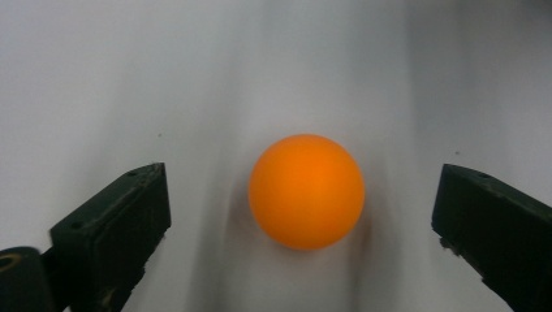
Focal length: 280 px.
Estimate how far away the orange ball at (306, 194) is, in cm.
8.8
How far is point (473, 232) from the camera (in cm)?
7.2
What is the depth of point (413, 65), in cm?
14.0
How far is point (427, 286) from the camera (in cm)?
10.6
